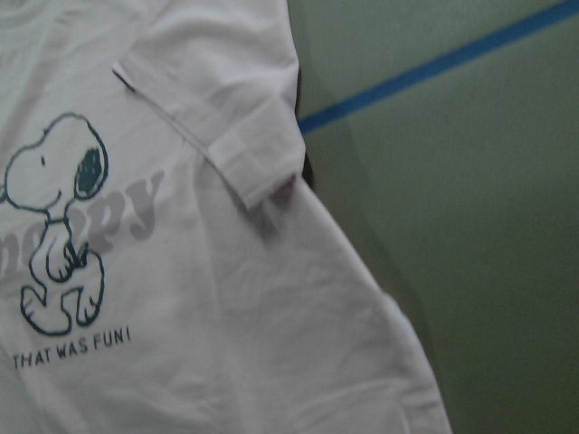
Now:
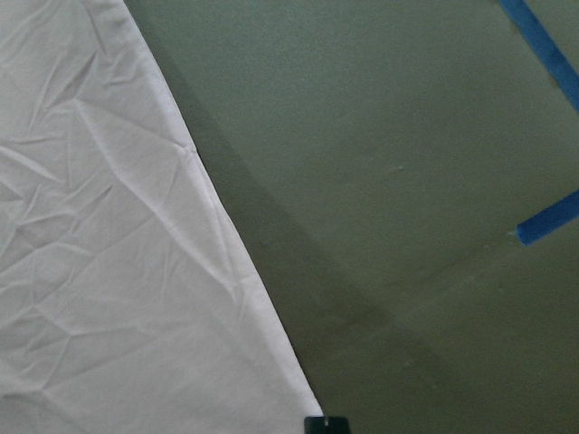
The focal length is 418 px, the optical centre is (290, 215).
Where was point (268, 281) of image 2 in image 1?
out of view
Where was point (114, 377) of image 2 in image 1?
out of view
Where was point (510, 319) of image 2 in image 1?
out of view
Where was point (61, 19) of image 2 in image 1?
[372, 412]
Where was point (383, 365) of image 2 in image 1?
out of view
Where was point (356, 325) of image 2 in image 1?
out of view
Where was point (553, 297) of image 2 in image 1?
out of view
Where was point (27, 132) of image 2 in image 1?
out of view
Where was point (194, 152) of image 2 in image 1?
out of view
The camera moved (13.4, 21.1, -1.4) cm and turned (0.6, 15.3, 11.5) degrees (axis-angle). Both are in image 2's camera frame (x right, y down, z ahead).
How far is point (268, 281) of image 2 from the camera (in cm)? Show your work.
Same point in image 1: out of view, so can't triangulate
Estimated depth ≈ 20.6 cm
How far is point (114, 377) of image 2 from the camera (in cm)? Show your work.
Same point in image 1: out of view, so can't triangulate
Estimated depth ≈ 21.3 cm
